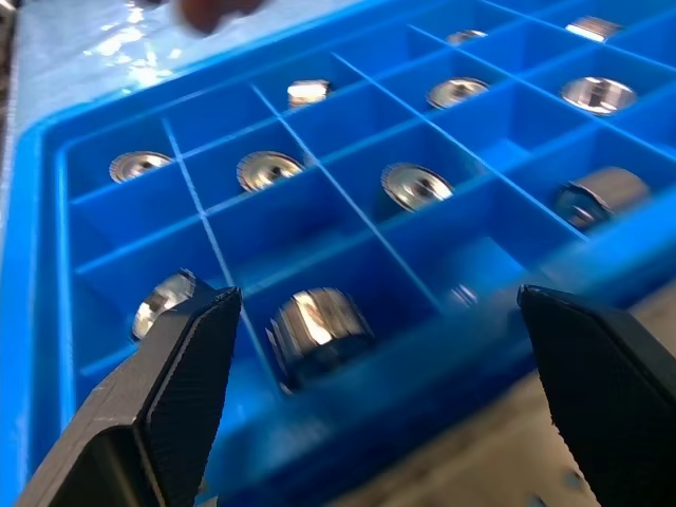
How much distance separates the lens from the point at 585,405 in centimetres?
7.8

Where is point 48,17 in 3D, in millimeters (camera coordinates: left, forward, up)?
(377, 546, 312)

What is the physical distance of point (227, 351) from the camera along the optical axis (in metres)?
0.088

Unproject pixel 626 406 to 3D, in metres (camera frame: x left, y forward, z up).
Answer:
(-0.048, 0.068, -0.025)

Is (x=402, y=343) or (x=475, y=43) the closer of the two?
(x=402, y=343)

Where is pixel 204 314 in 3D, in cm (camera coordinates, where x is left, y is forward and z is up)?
(2.5, 8.1, -1.2)

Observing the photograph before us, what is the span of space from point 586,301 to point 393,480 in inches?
3.18

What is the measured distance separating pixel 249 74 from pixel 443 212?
13.0 centimetres

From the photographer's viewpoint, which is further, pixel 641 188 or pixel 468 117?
pixel 468 117

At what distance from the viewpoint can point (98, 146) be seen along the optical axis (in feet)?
0.657

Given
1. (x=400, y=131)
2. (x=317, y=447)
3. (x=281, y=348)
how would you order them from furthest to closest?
1. (x=400, y=131)
2. (x=281, y=348)
3. (x=317, y=447)

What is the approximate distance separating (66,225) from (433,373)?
0.149 meters

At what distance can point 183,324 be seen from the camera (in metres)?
0.076

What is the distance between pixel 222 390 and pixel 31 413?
0.056 metres

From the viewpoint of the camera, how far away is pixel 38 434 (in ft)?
0.329

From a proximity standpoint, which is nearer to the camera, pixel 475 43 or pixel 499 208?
pixel 499 208

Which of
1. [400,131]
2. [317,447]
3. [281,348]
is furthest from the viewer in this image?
[400,131]

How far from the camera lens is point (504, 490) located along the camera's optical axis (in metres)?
0.122

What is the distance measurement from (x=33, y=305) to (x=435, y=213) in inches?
5.26

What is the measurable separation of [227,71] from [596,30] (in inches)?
7.24

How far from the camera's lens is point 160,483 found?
2.43 inches

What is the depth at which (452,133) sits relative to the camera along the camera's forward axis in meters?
0.188

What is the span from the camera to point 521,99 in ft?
0.613
